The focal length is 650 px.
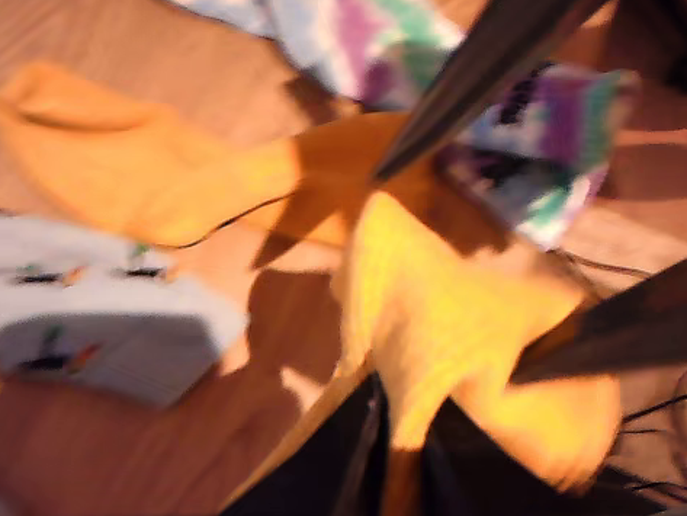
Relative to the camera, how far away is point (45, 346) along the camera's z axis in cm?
28.2

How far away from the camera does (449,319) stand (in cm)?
12.0

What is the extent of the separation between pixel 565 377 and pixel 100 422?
0.22 m

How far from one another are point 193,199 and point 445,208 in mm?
131

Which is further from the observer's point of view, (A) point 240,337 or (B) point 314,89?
(B) point 314,89

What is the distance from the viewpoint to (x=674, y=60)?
146.6 cm

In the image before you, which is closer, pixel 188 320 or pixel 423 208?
pixel 188 320

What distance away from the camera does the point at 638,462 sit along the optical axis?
110.8 centimetres

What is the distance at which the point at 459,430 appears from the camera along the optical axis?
10.3 cm

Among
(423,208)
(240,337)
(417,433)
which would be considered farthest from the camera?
(423,208)

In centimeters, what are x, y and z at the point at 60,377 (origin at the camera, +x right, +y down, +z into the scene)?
(-11.8, 5.0, 28.2)

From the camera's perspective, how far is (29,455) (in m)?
0.28

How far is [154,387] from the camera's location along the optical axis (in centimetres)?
28.4

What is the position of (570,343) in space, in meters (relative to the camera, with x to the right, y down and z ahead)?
(0.044, 0.017, 0.125)

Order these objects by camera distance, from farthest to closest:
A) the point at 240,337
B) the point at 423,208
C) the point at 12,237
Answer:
the point at 423,208 > the point at 240,337 > the point at 12,237

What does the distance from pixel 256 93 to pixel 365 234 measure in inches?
10.07

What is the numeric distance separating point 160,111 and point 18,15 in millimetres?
95

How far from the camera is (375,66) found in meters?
0.36

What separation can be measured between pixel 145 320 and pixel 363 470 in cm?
20.8

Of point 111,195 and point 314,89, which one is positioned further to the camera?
point 314,89

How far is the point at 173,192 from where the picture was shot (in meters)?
0.33

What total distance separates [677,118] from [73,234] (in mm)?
1435

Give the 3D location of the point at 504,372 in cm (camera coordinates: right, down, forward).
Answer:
(3.1, 2.2, 12.7)
